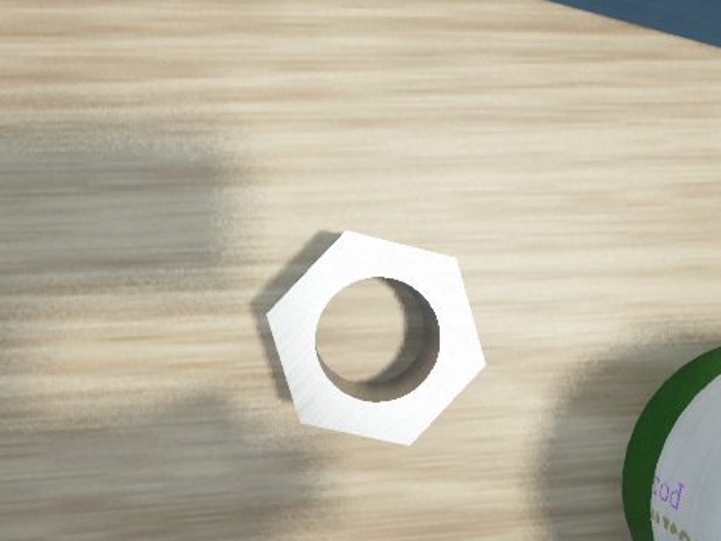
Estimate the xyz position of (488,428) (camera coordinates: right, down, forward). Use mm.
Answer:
(30, 36, 166)

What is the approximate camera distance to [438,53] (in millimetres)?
163

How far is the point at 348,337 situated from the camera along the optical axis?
0.163m

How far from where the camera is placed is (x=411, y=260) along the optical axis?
143 mm

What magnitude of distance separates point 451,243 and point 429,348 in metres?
0.025

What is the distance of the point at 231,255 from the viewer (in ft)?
0.528

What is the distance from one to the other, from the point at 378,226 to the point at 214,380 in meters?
0.049

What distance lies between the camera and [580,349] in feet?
0.550

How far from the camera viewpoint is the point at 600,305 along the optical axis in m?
0.168

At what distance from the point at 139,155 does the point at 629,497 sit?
0.134m

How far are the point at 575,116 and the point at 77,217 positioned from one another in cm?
11.1

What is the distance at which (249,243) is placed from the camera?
161 millimetres

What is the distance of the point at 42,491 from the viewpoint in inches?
6.26

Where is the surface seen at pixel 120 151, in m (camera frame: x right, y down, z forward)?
(-0.050, -0.025, 0.159)
